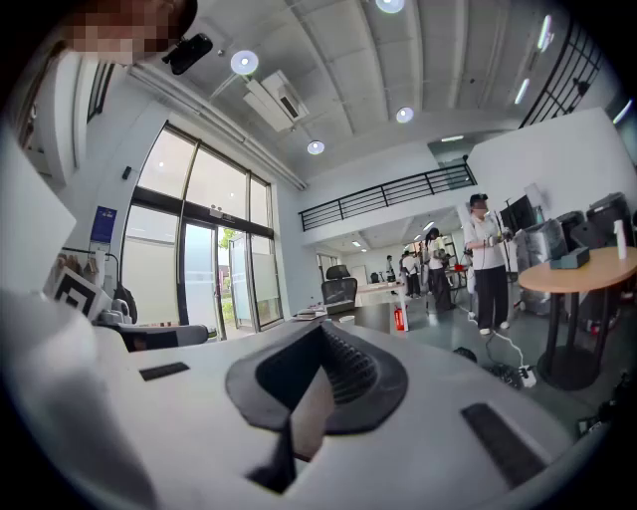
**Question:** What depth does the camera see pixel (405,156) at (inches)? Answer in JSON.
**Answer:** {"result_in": 166.3}

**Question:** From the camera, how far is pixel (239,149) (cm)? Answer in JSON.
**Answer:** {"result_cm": 327.7}

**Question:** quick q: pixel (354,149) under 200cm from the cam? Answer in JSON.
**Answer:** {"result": false}

